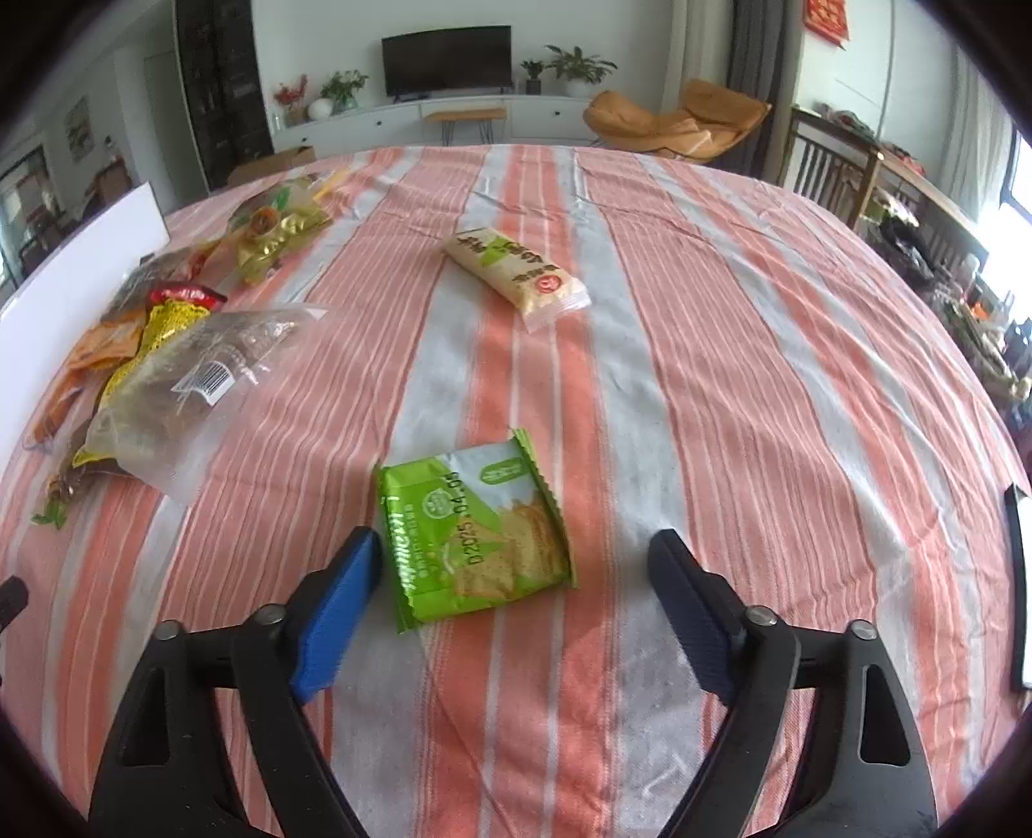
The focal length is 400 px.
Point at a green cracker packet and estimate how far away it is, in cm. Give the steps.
Position in the image: (474, 532)
Edge pixels: (389, 550), (556, 504)
Size in pixels = √((556 − 389)² + (550 − 504)²) = 173 px
Real size ≈ 4.9 cm
Distance from the camera = focal length × real size / size in pixels = 400 × 4.9 / 173 = 11.3 cm
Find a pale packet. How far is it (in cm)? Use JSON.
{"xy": [516, 274], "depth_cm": 18.4}
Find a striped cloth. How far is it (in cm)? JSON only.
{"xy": [677, 360], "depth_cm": 16.7}
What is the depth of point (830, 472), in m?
0.128
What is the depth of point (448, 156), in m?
0.387
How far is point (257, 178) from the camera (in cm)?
189.8
